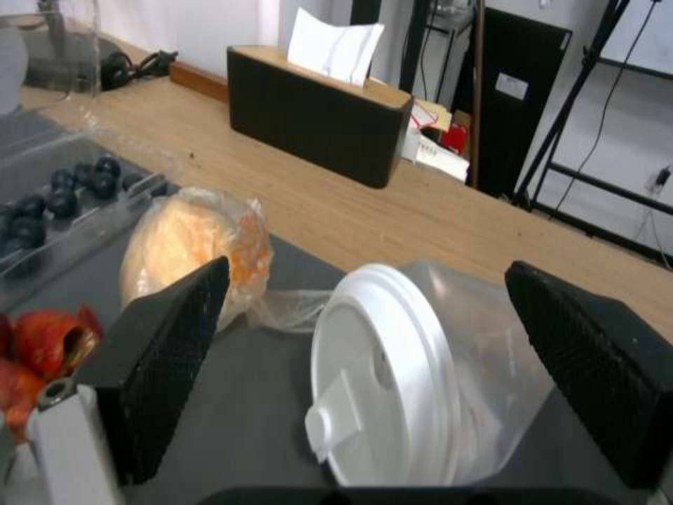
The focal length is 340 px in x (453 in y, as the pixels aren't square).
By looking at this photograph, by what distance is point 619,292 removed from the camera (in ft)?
1.178

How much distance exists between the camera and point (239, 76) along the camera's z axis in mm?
422

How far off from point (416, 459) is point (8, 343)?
209 millimetres

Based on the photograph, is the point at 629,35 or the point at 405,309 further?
the point at 629,35

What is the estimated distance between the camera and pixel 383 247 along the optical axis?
33.5 cm

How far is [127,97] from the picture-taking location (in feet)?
1.536

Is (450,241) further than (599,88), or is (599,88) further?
(599,88)

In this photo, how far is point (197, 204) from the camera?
0.233 m

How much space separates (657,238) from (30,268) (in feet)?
9.304

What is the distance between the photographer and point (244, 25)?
473 mm

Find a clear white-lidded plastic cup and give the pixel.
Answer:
(392,379)

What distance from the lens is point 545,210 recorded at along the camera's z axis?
2.266 meters

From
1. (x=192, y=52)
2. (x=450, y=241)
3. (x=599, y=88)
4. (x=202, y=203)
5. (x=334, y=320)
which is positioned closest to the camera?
(x=334, y=320)

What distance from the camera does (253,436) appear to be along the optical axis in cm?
19.1

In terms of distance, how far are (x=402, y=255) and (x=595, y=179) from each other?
232.5 cm

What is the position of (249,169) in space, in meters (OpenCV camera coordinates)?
(-0.103, -0.073, 0.396)

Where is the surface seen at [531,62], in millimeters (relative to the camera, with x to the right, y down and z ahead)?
(1154, -848, 2004)

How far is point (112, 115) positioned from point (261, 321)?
1.116 feet
